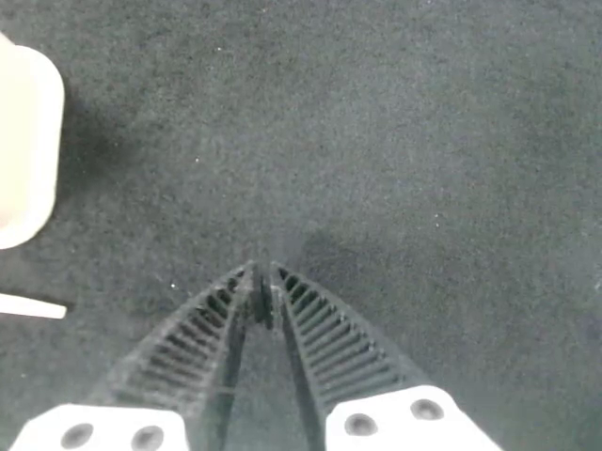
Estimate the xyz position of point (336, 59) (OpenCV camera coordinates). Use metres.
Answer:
(0.015, -0.059, 0.156)

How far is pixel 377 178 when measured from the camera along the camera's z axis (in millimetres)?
151

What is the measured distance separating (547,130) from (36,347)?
0.192 meters

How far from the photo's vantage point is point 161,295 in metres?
0.143

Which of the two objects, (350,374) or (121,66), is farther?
(121,66)

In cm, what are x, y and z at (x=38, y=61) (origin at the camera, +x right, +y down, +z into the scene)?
(-9.0, -5.6, 15.0)

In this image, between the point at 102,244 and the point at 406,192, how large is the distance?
4.18 inches

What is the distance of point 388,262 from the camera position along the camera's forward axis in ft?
0.485

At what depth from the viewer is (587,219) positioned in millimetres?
153

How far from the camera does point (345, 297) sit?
146 mm

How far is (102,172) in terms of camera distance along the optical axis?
147 millimetres

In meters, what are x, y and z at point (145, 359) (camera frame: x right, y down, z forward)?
(-0.031, 0.029, 0.089)

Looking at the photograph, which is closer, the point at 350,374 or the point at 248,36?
the point at 350,374

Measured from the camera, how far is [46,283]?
0.465ft

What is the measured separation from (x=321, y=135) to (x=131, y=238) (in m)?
0.075

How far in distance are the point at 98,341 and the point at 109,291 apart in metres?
0.016

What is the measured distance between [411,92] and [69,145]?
122 millimetres

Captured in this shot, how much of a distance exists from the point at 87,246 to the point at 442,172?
0.411ft

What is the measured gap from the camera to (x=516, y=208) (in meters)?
0.152

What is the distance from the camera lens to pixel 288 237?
5.80 inches
